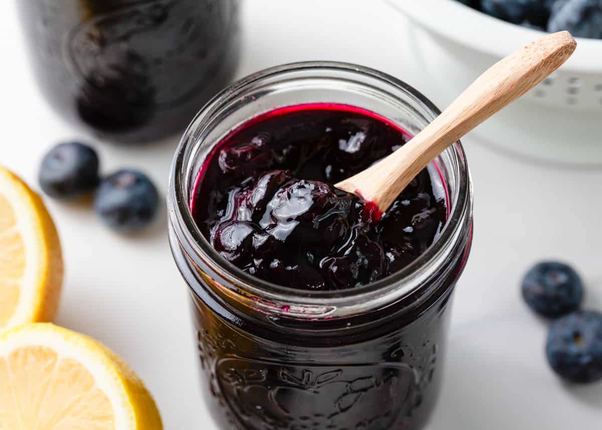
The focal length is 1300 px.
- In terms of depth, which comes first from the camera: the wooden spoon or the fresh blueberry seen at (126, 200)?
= wooden spoon
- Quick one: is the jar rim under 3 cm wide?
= nope
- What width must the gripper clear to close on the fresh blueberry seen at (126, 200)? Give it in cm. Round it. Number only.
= 2
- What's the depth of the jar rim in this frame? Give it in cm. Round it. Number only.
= 27
